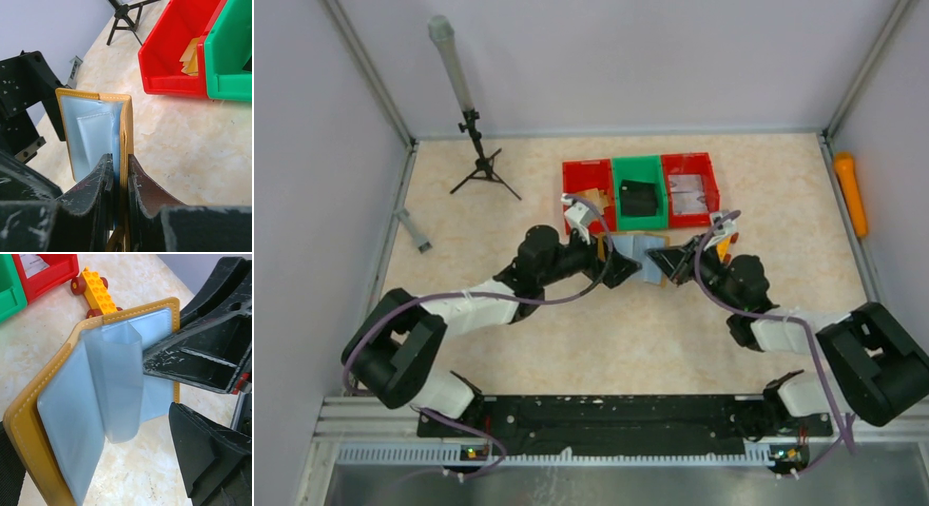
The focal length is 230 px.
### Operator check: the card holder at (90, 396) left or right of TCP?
Left.

